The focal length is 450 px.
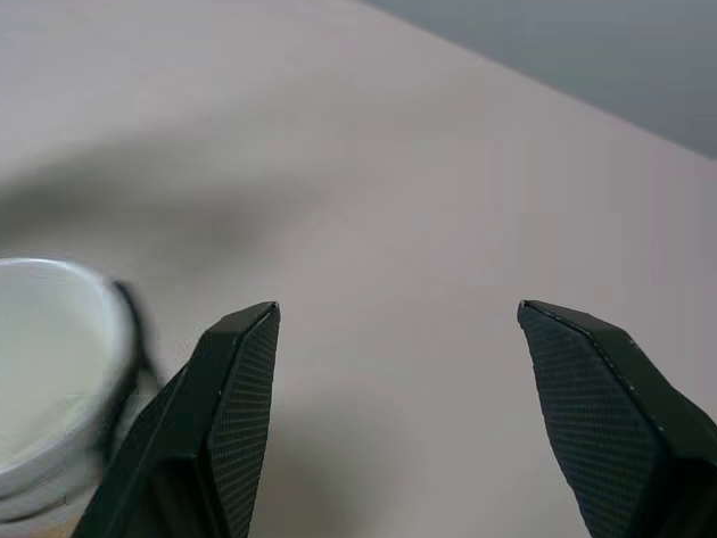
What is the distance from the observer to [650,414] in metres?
0.06

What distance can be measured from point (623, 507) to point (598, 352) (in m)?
0.02

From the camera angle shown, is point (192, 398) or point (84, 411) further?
point (84, 411)

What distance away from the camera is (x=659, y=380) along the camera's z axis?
67mm

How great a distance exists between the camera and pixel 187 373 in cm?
6.8

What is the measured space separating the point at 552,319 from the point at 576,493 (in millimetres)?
31

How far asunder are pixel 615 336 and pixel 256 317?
6.4 centimetres

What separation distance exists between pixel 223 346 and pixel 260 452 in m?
0.02

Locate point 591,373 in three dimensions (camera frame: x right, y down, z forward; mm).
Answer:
(38, 17, 73)

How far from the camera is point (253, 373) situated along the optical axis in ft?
0.26

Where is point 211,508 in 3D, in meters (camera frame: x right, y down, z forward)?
(-0.020, 0.033, 0.061)

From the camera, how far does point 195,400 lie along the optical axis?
0.06 m

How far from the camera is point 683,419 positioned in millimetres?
62

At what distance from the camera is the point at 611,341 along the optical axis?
0.07 meters

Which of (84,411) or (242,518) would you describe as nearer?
(242,518)

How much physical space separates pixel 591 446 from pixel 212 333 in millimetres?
66

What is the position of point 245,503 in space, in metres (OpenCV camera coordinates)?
(-0.018, 0.038, 0.072)

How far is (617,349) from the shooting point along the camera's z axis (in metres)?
0.07

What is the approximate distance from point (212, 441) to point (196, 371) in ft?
0.04

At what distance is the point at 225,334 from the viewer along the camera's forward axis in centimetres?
7.6
